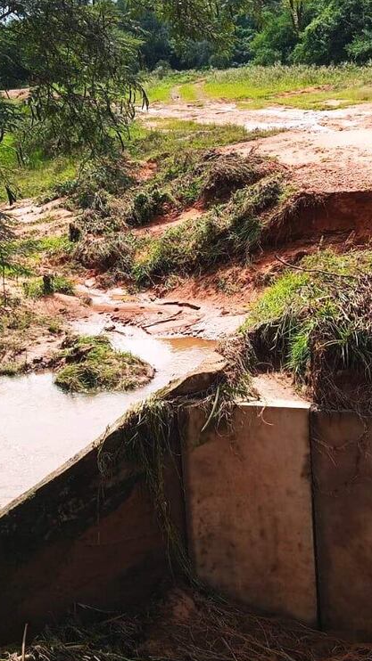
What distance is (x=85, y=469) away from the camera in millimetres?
5786

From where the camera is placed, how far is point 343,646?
19.0 ft

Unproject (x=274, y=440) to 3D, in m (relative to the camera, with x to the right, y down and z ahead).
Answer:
(0.58, 0.72, 5.76)

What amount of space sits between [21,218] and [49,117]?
13.0 m

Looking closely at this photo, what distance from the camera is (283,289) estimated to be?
6859mm

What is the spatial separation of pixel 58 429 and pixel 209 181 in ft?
24.7

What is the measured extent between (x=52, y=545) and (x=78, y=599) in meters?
0.47

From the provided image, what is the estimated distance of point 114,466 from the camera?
5.85 meters

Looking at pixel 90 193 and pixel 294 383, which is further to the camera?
pixel 90 193

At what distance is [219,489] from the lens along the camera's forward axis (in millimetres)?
5979

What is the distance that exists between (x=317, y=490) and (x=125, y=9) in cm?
377

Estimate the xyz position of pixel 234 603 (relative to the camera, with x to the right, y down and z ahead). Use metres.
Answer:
(0.33, 1.88, 6.10)

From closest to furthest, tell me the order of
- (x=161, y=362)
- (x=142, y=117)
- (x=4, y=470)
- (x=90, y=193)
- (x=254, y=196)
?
(x=4, y=470) → (x=161, y=362) → (x=254, y=196) → (x=90, y=193) → (x=142, y=117)

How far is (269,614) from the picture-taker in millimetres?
6056

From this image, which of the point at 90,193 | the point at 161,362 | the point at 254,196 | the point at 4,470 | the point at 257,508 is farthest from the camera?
the point at 90,193

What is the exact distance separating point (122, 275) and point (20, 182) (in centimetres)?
777

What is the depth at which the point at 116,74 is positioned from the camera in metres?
6.34

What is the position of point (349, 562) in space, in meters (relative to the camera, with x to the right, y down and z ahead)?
(1.08, 1.52, 5.80)

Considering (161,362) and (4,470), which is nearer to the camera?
(4,470)

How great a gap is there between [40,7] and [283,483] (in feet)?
11.9

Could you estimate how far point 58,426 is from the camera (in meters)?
9.82

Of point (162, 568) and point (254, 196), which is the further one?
point (254, 196)

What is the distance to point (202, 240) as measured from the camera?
14.4 m
